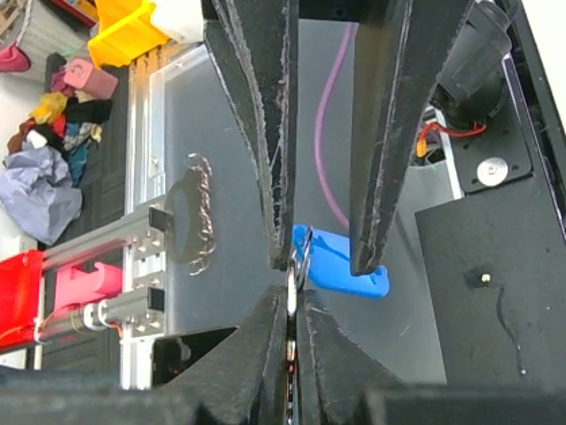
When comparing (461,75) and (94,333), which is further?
(94,333)

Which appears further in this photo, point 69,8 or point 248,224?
point 69,8

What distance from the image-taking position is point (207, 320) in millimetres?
675

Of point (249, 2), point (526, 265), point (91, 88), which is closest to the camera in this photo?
point (249, 2)

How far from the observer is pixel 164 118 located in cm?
85.4

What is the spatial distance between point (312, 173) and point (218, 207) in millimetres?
146

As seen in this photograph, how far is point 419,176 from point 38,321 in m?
0.63

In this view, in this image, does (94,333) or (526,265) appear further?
(94,333)

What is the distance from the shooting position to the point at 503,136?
1.713 ft

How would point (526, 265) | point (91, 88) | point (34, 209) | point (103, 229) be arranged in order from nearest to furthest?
point (526, 265)
point (103, 229)
point (34, 209)
point (91, 88)

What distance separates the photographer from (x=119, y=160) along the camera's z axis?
7.629 ft

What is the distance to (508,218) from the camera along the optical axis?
498mm

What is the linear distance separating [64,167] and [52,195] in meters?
0.15

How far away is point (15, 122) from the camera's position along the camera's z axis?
2490 millimetres

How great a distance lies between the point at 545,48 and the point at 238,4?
1.709 feet

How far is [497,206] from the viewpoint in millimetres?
507

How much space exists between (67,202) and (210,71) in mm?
1718

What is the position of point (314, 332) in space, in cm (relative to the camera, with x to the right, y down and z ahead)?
(0.6, 2.4, 10.5)

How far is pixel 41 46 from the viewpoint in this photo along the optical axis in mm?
2478

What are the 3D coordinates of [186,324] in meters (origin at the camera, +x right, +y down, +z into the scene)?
(-0.126, 0.146, 0.694)

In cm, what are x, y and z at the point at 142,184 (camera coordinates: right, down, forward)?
(-21.7, -4.3, 83.6)

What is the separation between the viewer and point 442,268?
1.708 ft
